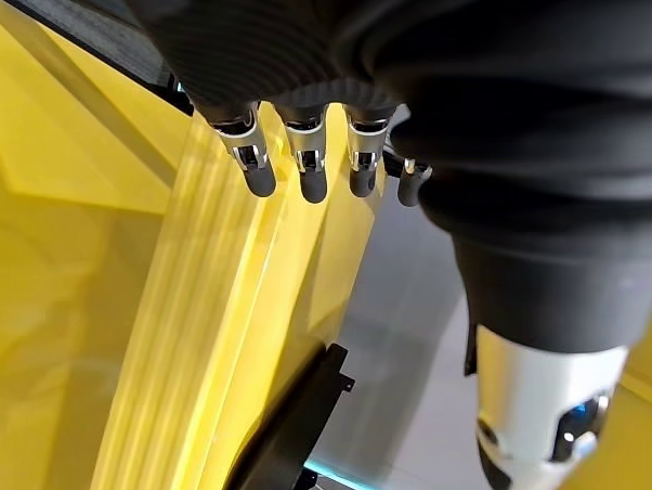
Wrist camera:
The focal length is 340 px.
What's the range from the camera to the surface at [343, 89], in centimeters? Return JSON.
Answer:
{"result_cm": 9}
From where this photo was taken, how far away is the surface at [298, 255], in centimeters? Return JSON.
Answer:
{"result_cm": 25}
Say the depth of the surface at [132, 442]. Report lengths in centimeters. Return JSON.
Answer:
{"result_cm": 18}
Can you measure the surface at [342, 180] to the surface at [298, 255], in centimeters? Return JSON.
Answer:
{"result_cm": 10}
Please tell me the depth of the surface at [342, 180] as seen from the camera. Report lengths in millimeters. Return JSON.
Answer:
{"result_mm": 315}
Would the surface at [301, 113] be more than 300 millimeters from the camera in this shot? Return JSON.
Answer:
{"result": false}
